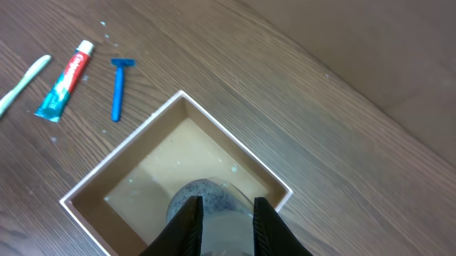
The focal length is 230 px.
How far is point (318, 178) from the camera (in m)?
0.383
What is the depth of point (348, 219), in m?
0.369
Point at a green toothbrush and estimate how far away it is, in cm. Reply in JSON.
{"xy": [40, 63], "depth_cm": 39.3}
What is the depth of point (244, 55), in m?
0.437
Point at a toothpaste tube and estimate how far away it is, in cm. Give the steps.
Pixel: (50, 110)
Opposite edges: (45, 118), (93, 45)
Span in the image = sqrt((93 - 45)^2 + (118 - 45)^2) = 87 px
True span: about 14.5 cm
Distance = focal length * true span / span in the image = 230 * 14.5 / 87 = 38.3 cm
